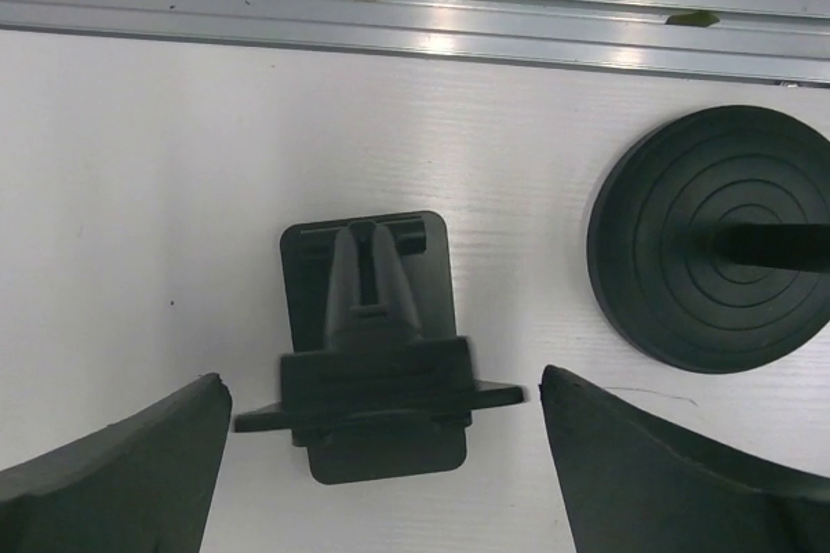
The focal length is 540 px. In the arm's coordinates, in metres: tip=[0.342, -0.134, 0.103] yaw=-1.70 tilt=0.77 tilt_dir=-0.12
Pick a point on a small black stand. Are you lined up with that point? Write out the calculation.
Small black stand: at (381, 390)
Spot straight below the gripper: (385, 382)
Gap right in the image ~ 0.000 m
Gap up in the image ~ 0.002 m
Image right, in the arm's axes = (cos(yaw), sin(yaw)) = (cos(-1.70), sin(-1.70)) = (-0.129, -0.992)
Image up, in the arm's axes = (-sin(yaw), cos(yaw)) = (0.992, -0.129)
Move = gap right * image right + gap up * image up = 0.000 * (-0.129, -0.992) + 0.002 * (0.992, -0.129) = (0.002, 0.000) m
New position = tip + move = (0.342, -0.134) + (0.002, 0.000) = (0.344, -0.134) m
Distance to move = sqrt(0.002**2 + 0.000**2) = 0.002 m
Lined up (within 0.02 m)? 0.002 < 0.02, so yes
